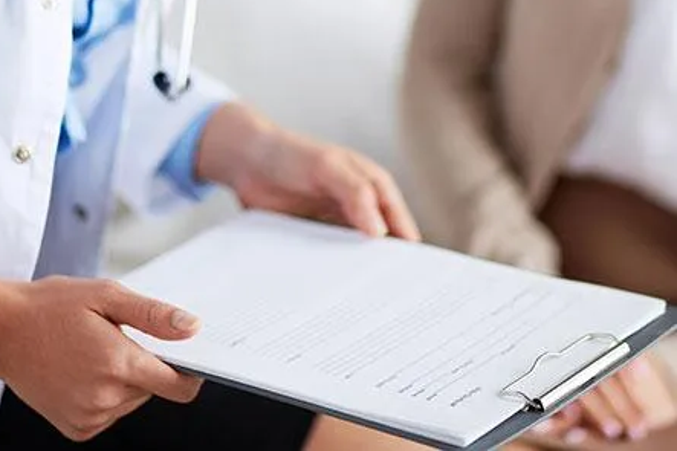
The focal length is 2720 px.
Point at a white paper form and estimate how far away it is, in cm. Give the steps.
Position in the image: (372, 323)
Endpoints: (129, 282), (660, 314)
Span in the image = √((660 − 129)² + (314 − 282)²) = 532 px
Real span ≈ 32.7 cm
Distance = focal length × real span / span in the image = 2720 × 32.7 / 532 = 167.2 cm
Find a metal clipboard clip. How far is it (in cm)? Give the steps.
Position in the image: (566, 372)
Endpoints: (508, 399), (625, 343)
Span in the image = √((625 − 508)² + (399 − 343)²) = 130 px
Real span ≈ 7.6 cm
Distance = focal length × real span / span in the image = 2720 × 7.6 / 130 = 159.0 cm
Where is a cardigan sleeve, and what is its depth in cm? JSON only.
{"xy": [471, 34], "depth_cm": 224.4}
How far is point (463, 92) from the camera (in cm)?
224.8
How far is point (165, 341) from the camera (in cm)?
160.3
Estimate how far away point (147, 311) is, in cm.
156.5
